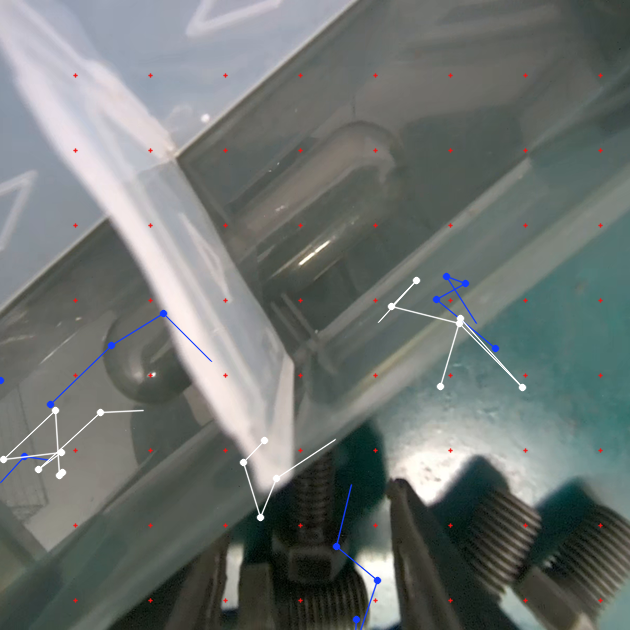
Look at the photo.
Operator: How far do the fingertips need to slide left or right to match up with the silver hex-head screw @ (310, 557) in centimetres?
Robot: right by 0.1cm
